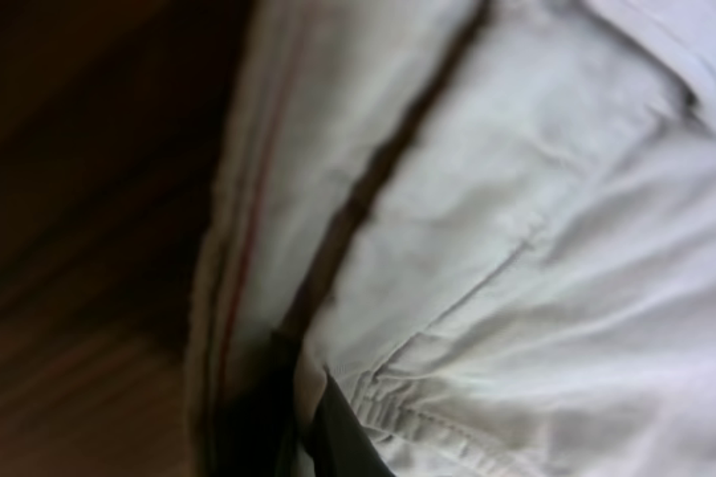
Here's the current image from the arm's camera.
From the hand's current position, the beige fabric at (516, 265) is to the right.
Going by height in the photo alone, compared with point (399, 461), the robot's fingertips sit higher.
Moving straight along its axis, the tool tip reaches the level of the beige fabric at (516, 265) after 1.0 inches.
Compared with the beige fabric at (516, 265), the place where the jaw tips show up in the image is lower.
